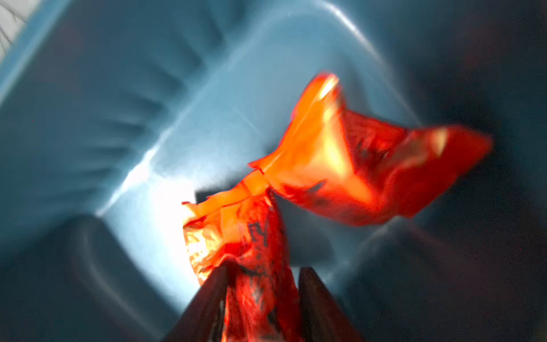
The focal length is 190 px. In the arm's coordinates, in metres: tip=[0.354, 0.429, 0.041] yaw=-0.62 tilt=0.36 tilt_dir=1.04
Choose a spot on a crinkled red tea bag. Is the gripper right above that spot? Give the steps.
Crinkled red tea bag: pixel (251, 234)
Going straight down, the gripper lands at: (266, 277)
Error right in the picture ≈ -0.006 m
Error up in the picture ≈ 0.025 m
Picture right, in the arm's axes = (cos(yaw), sin(yaw)) = (cos(-0.62), sin(-0.62)) = (0.814, -0.581)
Picture up, in the arm's axes = (-sin(yaw), cos(yaw)) = (0.581, 0.814)
Move = error right · picture right + error up · picture up = -0.006 · (0.814, -0.581) + 0.025 · (0.581, 0.814) = (0.010, 0.024) m
Goal = tip + move = (0.354, 0.429) + (0.010, 0.024) = (0.364, 0.453) m
Distance to move = √(0.010² + 0.024²) = 0.026 m
Lined up (within 0.02 m)? 0.026 ≥ 0.02, so no
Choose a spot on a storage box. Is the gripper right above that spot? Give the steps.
Storage box: pixel (89, 118)
Going straight down, the gripper lands at: (266, 277)
Error right in the picture ≈ -0.071 m
Error up in the picture ≈ 0.070 m
Picture right, in the arm's axes = (cos(yaw), sin(yaw)) = (cos(-0.62), sin(-0.62)) = (0.814, -0.581)
Picture up, in the arm's axes = (-sin(yaw), cos(yaw)) = (0.581, 0.814)
Move = error right · picture right + error up · picture up = -0.071 · (0.814, -0.581) + 0.070 · (0.581, 0.814) = (-0.017, 0.098) m
Goal = tip + move = (0.354, 0.429) + (-0.017, 0.098) = (0.337, 0.527) m
Distance to move = √((-0.017)² + 0.098²) = 0.099 m
Lined up (within 0.02 m)? 0.099 ≥ 0.02, so no
